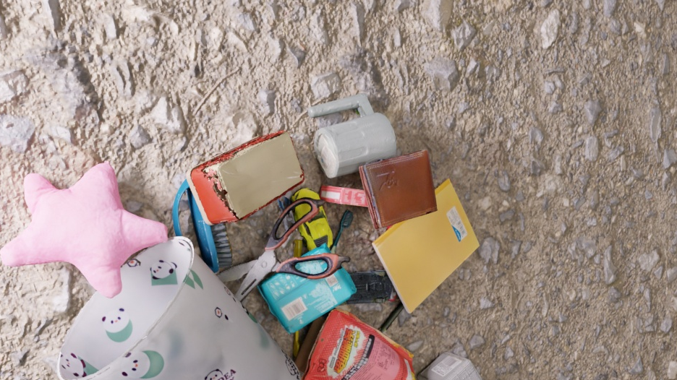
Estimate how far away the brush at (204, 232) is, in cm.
94.7
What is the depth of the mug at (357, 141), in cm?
103.3
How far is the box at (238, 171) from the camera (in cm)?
92.8
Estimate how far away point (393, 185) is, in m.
1.004
